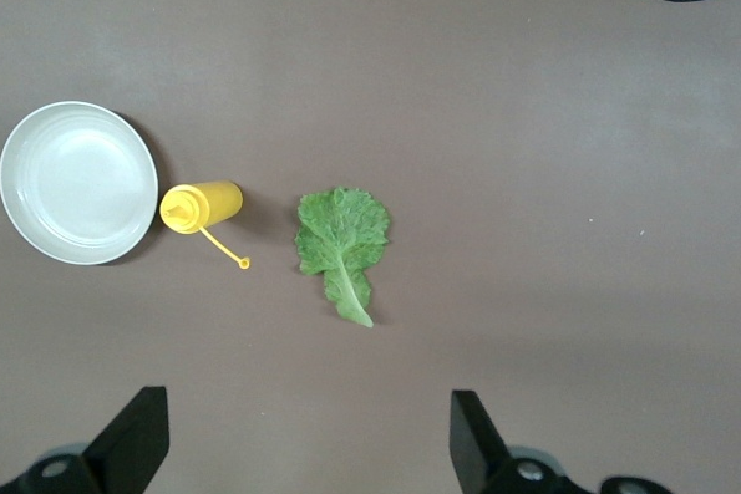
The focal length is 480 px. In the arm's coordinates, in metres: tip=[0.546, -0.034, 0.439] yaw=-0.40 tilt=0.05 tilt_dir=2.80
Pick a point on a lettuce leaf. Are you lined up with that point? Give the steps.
Lettuce leaf: at (340, 239)
Spot straight below the gripper: (350, 233)
Error right in the picture ≈ -0.013 m
Error up in the picture ≈ -0.006 m
Picture right, in the arm's axes = (cos(yaw), sin(yaw)) = (cos(-0.40), sin(-0.40)) = (0.921, -0.389)
Picture up, in the arm's axes = (-sin(yaw), cos(yaw)) = (0.389, 0.921)
Move = error right × picture right + error up × picture up = -0.013 × (0.921, -0.389) + (-0.006) × (0.389, 0.921) = (-0.014, 0.000) m
New position = tip + move = (0.546, -0.034) + (-0.014, 0.000) = (0.532, -0.034) m
Distance to move = √((-0.014)² + 0.000²) = 0.014 m
Lined up (within 0.02 m)? 0.014 < 0.02, so yes
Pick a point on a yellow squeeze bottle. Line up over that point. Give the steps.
Yellow squeeze bottle: at (191, 208)
Spot straight below the gripper: (350, 233)
Error right in the picture ≈ -0.149 m
Error up in the picture ≈ 0.042 m
Picture right, in the arm's axes = (cos(yaw), sin(yaw)) = (cos(-0.40), sin(-0.40)) = (0.921, -0.389)
Picture up, in the arm's axes = (-sin(yaw), cos(yaw)) = (0.389, 0.921)
Move = error right × picture right + error up × picture up = -0.149 × (0.921, -0.389) + 0.042 × (0.389, 0.921) = (-0.121, 0.097) m
New position = tip + move = (0.546, -0.034) + (-0.121, 0.097) = (0.425, 0.063) m
Distance to move = √((-0.121)² + 0.097²) = 0.155 m
Lined up before the move (within 0.02 m)? 0.155 ≥ 0.02, so no
